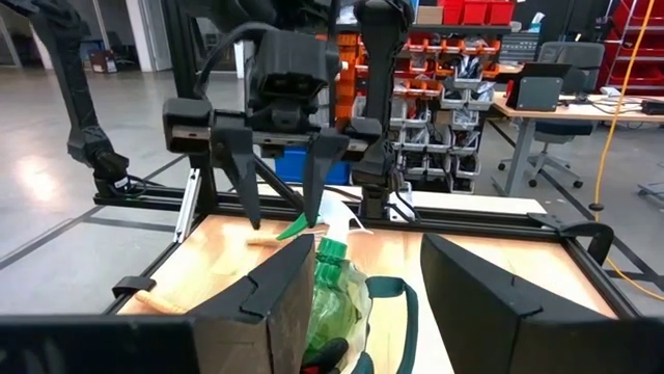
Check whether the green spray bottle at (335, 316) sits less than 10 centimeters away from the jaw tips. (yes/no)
no

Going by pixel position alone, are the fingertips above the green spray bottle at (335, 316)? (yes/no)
yes

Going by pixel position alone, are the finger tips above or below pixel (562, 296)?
above

